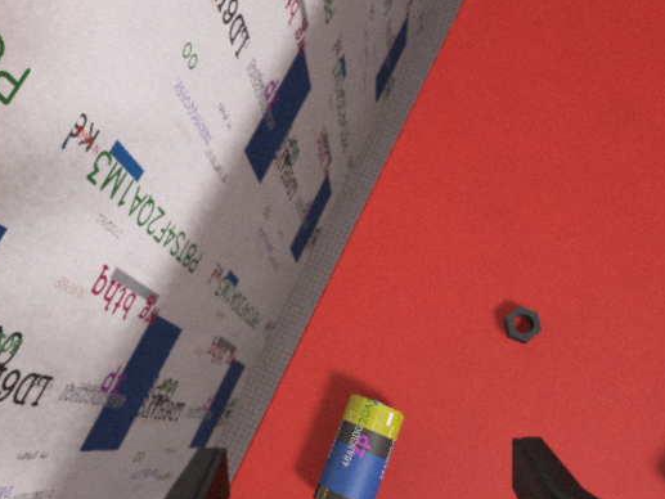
(1) How far the fingers are from the spot at pixel x=387, y=392 (cm)? No need to be exact. Write numbers in words.
Solution: Twenty-three centimetres.
(2) Tell me the horizontal and vertical moves to align the end effector with the spot at pixel x=423, y=181. Answer in cm. No need to be exact. Write numbers in words.
Solution: Four centimetres to the right, five centimetres up.
(3) In the approach direction, what's the distance between the fingertips and the nut (cm)? No need to be exact. Write numbers in words.
Solution: Twenty-three centimetres.
(4) need to line the fingers up with the nut, which way, left or right?
Solution: Right.
